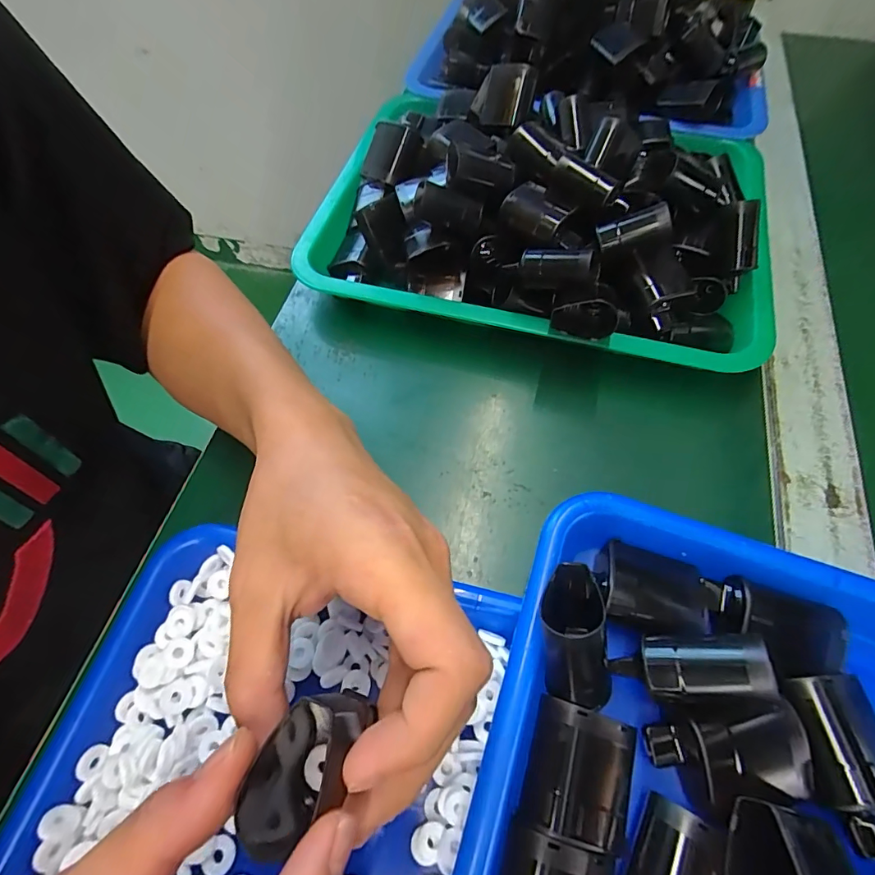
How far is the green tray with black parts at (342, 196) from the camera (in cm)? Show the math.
Endpoints: (292, 247), (773, 314)
Physical size ≈ 37.4 cm
Size in pixels = sqrt((773 - 292)^2 + (314 - 247)^2) = 486 px
Focal length ≈ 460 px
Distance from the camera = focal length * physical size / size in pixels = 460 * 37.4 / 486 = 35.4 cm
